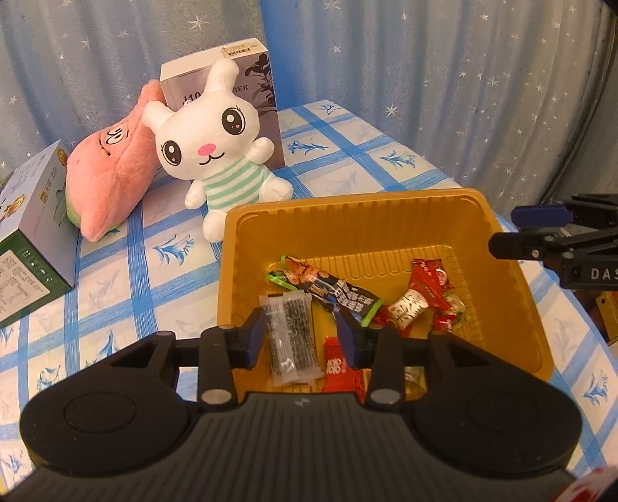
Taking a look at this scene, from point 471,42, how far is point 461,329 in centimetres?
70.2

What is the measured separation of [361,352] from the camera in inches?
3.78

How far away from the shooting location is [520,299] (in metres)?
0.201

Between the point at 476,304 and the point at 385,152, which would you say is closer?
the point at 476,304

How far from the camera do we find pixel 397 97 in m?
0.591

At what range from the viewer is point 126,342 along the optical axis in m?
0.261

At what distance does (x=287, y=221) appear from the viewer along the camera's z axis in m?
0.278

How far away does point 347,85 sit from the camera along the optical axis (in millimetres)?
560

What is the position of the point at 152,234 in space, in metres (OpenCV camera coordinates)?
(-0.204, -0.013, 0.358)

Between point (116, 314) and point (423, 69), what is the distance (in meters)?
0.725

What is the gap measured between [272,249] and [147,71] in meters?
0.488

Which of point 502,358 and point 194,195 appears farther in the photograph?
point 194,195

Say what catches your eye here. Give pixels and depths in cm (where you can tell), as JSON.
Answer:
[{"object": "pink plush", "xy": [112, 170], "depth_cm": 31.3}, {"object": "long green-and-black packet", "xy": [325, 286], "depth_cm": 26.3}, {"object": "blue-green box", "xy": [31, 239]}, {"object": "grey box", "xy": [262, 96], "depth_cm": 32.9}, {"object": "golden plastic tray", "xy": [347, 200], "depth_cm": 27.1}, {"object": "white bunny plush", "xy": [216, 143], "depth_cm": 27.2}]

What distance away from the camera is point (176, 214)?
14.96 inches

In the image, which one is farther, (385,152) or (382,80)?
(382,80)

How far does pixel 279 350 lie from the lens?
231 millimetres

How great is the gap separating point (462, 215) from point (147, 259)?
381 millimetres

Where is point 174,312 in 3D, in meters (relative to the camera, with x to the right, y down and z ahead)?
(-0.137, 0.074, 0.283)
